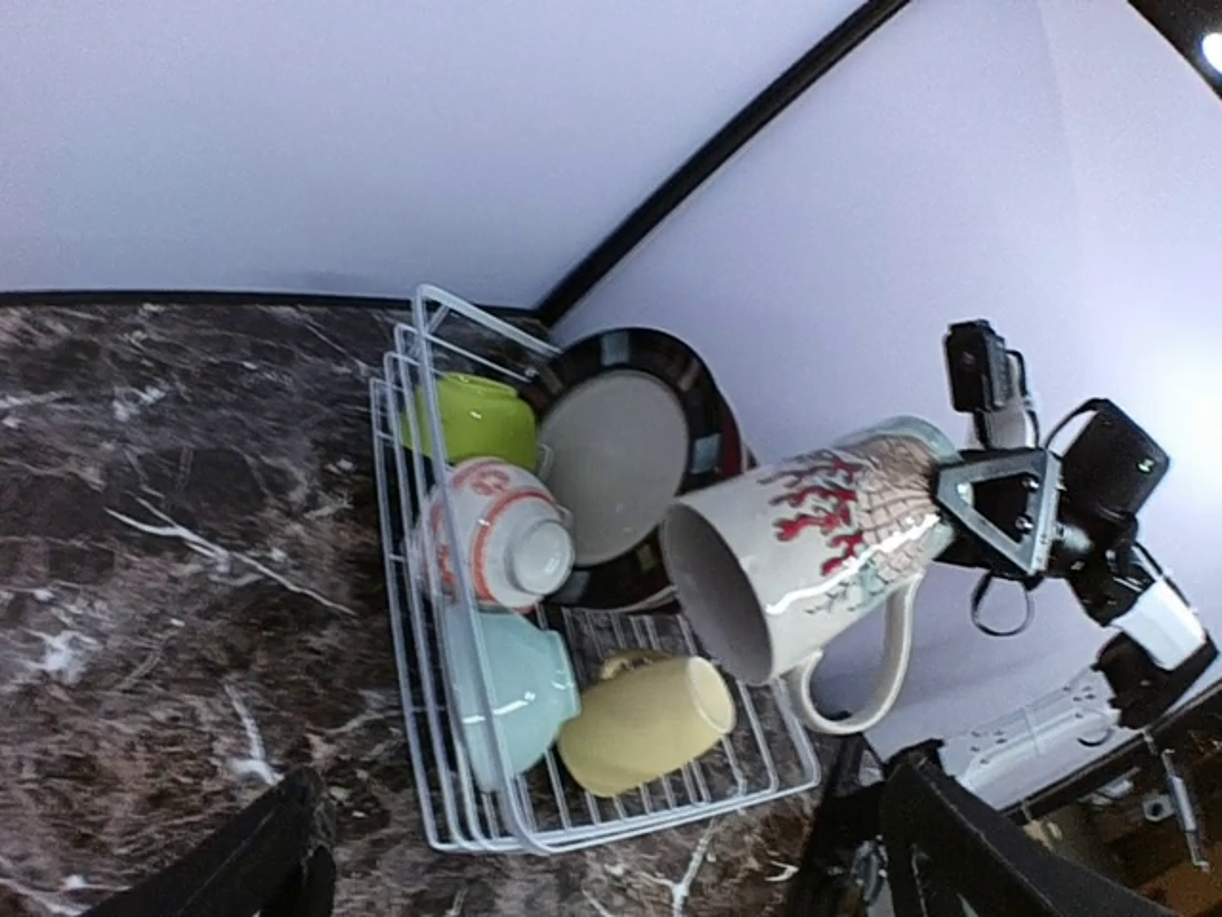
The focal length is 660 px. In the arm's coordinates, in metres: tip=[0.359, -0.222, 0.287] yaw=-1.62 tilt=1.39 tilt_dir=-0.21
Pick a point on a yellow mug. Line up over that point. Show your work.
Yellow mug: pixel (652, 717)
Spot straight below the gripper: below the picture
Gap right in the picture ≈ 0.201 m
Gap up in the picture ≈ 0.173 m
Picture right, in the arm's axes = (cos(yaw), sin(yaw)) = (cos(-1.62), sin(-1.62)) = (-0.049, -0.999)
Picture up, in the arm's axes = (-sin(yaw), cos(yaw)) = (0.999, -0.049)
Move = gap right × picture right + gap up × picture up = 0.201 × (-0.049, -0.999) + 0.173 × (0.999, -0.049) = (0.163, -0.209) m
Target = tip + move = (0.359, -0.222) + (0.163, -0.209) = (0.522, -0.431) m
Distance to move = √(0.163² + (-0.209)²) = 0.265 m
Already lined up (within 0.02 m)? 0.265 ≥ 0.02, so no
